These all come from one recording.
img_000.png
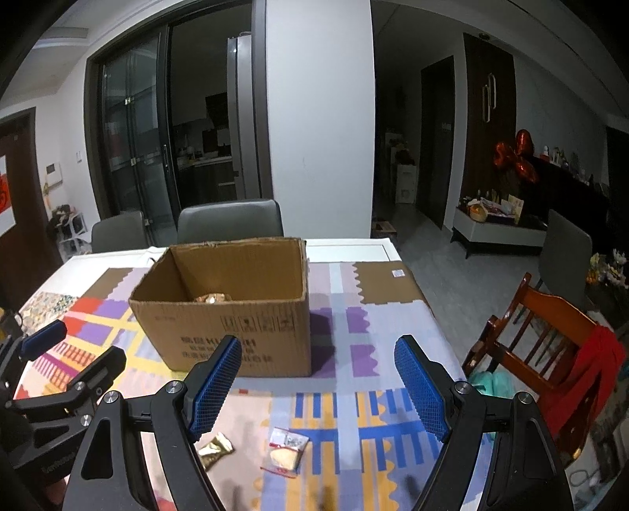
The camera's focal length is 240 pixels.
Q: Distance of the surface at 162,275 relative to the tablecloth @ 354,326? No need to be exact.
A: From the tablecloth @ 354,326 to the surface at 162,275 it is 33 cm.
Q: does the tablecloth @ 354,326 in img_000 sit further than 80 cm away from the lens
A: Nope.
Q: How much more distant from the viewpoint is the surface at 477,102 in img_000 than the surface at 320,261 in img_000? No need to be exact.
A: Seen from the camera, the surface at 477,102 in img_000 lies further off than the surface at 320,261 in img_000 by about 89 cm.
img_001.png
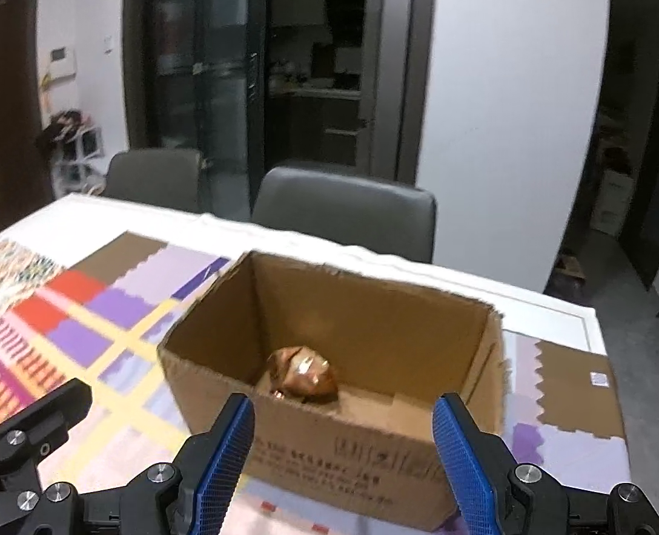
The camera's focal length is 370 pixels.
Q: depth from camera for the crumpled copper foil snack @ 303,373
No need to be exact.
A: The depth of the crumpled copper foil snack @ 303,373 is 34 cm.
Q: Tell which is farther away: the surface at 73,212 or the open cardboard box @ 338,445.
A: Ranking the surface at 73,212 and the open cardboard box @ 338,445 by depth, the farther comes out as the surface at 73,212.
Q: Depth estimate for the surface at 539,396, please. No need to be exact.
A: From the viewpoint of this photo, the surface at 539,396 is 38 cm away.
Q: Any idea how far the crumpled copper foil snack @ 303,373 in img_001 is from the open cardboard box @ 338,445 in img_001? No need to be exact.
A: The distance of the crumpled copper foil snack @ 303,373 in img_001 from the open cardboard box @ 338,445 in img_001 is about 14 cm.
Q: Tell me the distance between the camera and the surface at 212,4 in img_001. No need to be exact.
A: Measured from the camera, the surface at 212,4 in img_001 is 137 cm away.
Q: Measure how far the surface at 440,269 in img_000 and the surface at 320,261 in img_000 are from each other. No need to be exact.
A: Measured in 3D, the distance from the surface at 440,269 in img_000 to the surface at 320,261 in img_000 is 163 cm.
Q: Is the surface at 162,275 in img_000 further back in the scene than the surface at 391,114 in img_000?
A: Nope.
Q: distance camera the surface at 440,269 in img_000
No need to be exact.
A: The depth at the surface at 440,269 in img_000 is 187 cm.
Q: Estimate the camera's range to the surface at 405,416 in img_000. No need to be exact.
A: Measured from the camera, the surface at 405,416 in img_000 is 26 cm away.
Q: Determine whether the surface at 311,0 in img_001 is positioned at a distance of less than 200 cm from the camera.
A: Nope.
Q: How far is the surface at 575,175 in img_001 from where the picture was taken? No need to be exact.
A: The estimated depth of the surface at 575,175 in img_001 from the camera is 107 cm.
